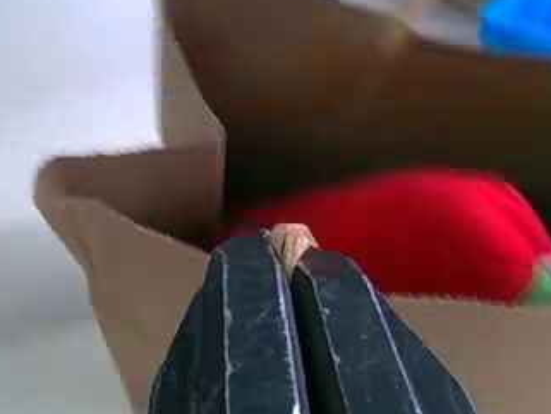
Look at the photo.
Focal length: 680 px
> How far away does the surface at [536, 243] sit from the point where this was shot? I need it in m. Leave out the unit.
0.219
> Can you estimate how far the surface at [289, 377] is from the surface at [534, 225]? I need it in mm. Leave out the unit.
181
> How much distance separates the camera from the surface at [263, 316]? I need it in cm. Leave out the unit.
7.0
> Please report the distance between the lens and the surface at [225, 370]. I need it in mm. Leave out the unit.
63
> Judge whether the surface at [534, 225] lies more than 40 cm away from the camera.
No
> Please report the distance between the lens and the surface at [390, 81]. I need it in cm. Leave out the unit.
25.4
